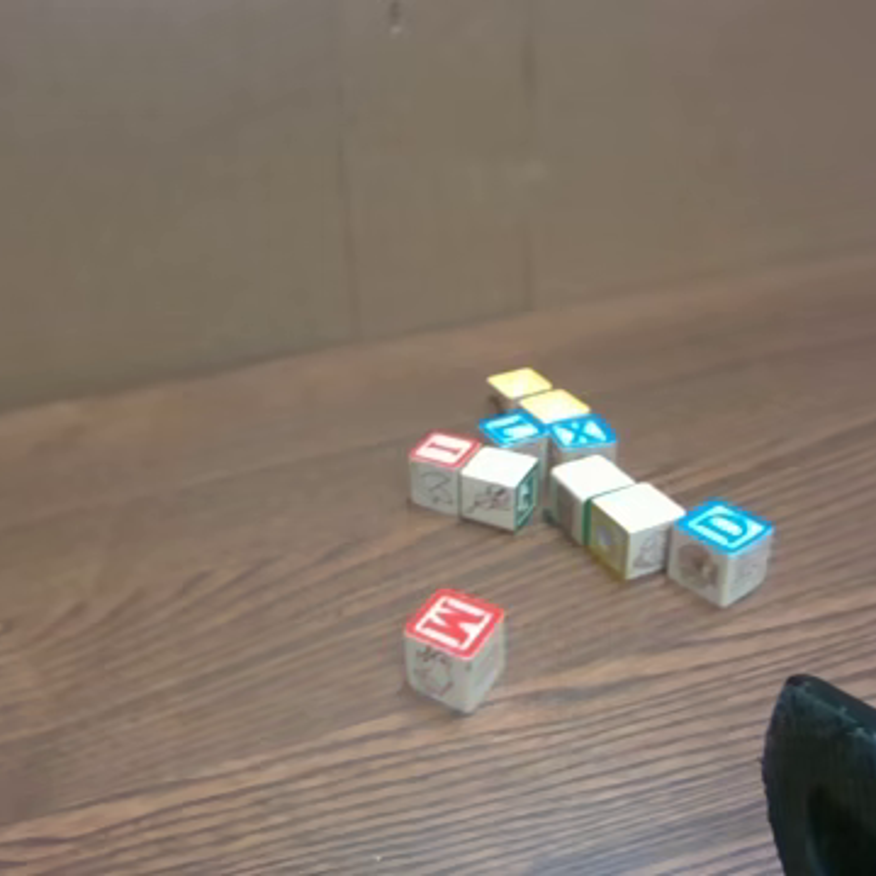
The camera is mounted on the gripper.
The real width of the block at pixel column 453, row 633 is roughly 0.04 meters.
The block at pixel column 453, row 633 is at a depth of 0.30 meters.
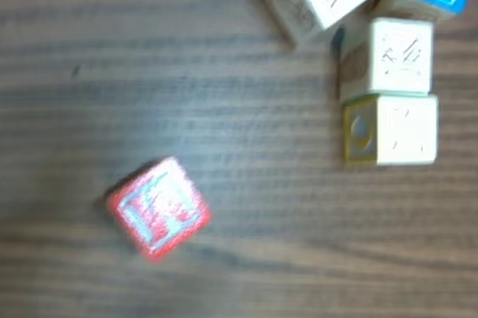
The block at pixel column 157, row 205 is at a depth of 0.17 meters.
